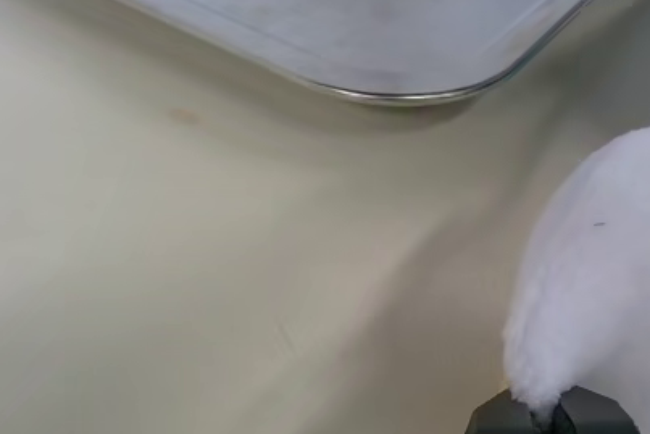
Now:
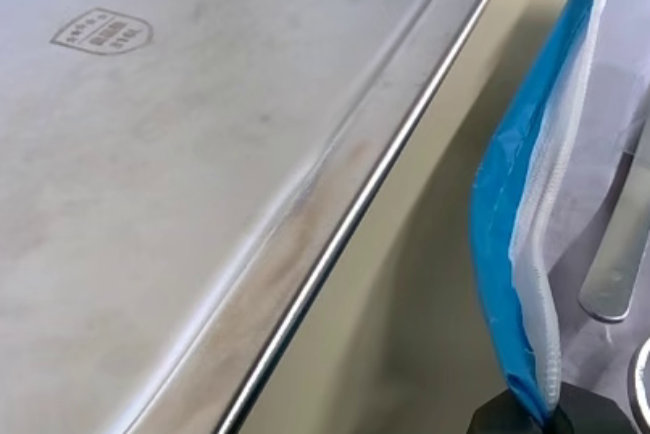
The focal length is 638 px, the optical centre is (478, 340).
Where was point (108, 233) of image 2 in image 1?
[422, 17]
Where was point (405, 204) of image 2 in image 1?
[586, 33]
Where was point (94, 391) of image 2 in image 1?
[423, 72]
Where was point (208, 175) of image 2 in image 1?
[475, 3]
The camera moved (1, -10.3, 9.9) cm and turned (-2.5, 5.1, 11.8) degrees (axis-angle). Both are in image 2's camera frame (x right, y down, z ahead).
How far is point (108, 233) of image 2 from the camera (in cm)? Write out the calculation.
Same point in image 1: (422, 17)
Lens distortion: small
Corrected for the turn = (422, 17) rotated by (2.5, -5.1, -11.8) degrees = (292, 1)
Shift in y = 1 - 233 = -232 px
Pixels from centre = 1 - 340 = -339 px
Depth = (focal length * move down - pixels from centre * move ahead) / shift = (638 * (-10.3) - (-339) * 9.9) / (-232) = (-6571.4 - (-3356.1)) / (-232) = -3215.3 / (-232) = 13.9 cm
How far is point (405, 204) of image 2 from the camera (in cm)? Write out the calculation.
Same point in image 1: (586, 33)
Lens distortion: small
Corrected for the turn = (586, 33) rotated by (2.5, -5.1, -11.8) degrees = (462, -10)
Shift in y = -10 - 204 = -214 px
Pixels from centre = -10 - 340 = -350 px
Depth = (focal length * move down - pixels from centre * move ahead) / shift = (638 * (-10.3) - (-350) * 9.9) / (-214) = (-6571.4 - (-3465)) / (-214) = -3106.4 / (-214) = 14.5 cm
